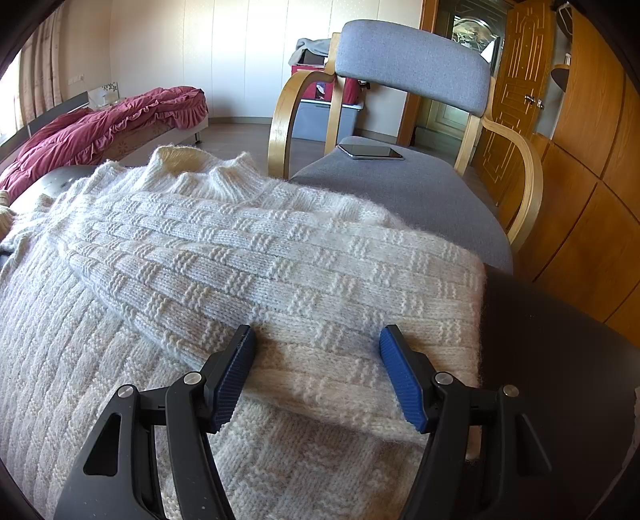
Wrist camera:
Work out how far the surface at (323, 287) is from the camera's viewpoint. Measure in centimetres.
12.8 cm
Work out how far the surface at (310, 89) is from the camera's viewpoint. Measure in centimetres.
145.9 cm
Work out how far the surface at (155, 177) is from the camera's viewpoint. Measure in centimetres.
20.2 cm
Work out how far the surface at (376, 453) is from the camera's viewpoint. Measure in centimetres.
8.0 cm
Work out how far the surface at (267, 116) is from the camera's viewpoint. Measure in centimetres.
201.3 cm
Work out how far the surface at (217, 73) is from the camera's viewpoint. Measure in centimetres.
170.1 cm
